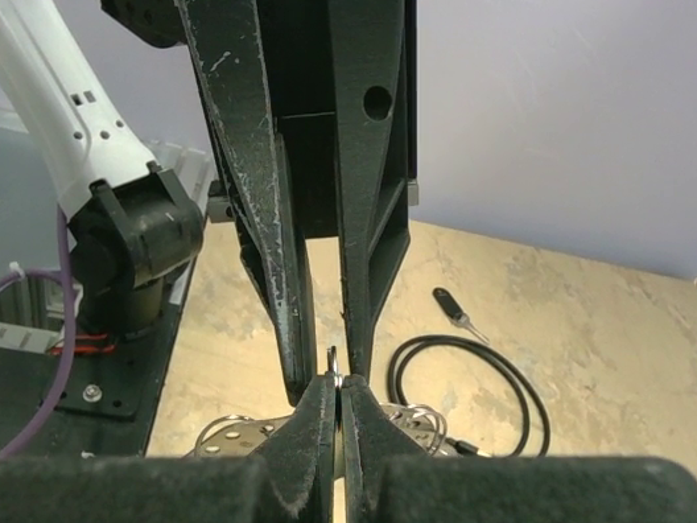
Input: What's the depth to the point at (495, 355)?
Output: about 0.604 m
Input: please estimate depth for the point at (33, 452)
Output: about 0.398 m
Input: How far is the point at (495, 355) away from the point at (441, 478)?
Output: about 0.595 m
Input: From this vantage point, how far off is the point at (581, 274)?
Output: about 0.775 m
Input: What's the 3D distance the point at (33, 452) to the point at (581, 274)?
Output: about 0.667 m
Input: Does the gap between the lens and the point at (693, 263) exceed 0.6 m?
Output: yes
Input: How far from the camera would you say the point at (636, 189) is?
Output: about 0.774 m
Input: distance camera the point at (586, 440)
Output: about 0.554 m
